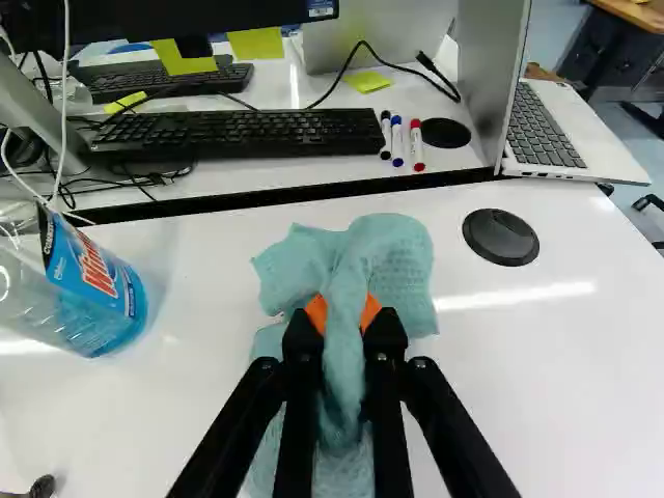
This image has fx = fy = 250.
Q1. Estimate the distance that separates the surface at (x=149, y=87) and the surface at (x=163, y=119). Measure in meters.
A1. 0.162 meters

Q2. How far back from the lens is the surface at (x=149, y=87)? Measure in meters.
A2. 0.479 meters

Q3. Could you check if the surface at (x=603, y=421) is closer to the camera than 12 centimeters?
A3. Nope

